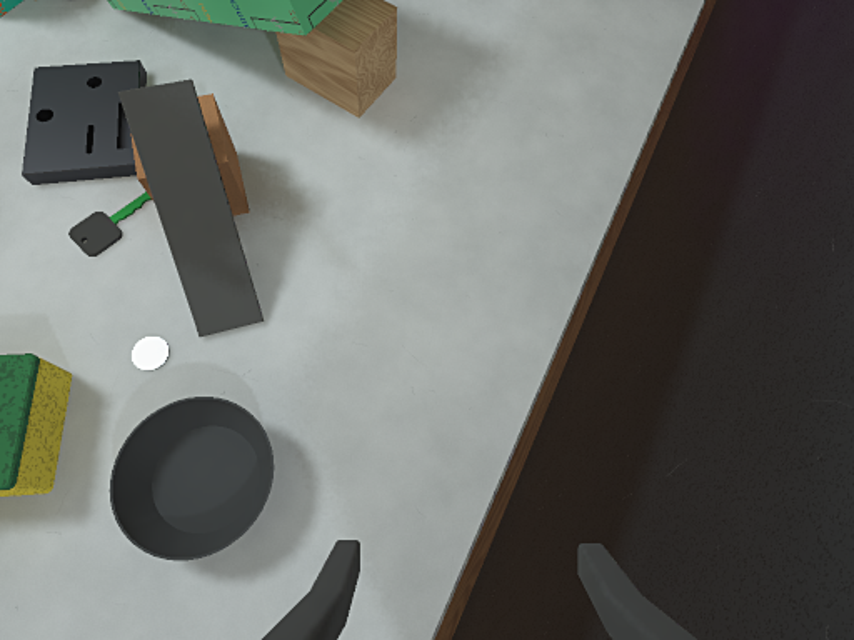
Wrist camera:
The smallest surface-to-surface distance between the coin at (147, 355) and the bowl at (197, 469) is 4.3 centimetres.
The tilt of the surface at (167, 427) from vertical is 30°.
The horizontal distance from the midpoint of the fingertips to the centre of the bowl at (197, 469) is 13.3 centimetres.
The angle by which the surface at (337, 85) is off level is 90°.
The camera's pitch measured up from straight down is 22°.
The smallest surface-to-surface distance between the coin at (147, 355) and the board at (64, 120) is 12.6 centimetres.
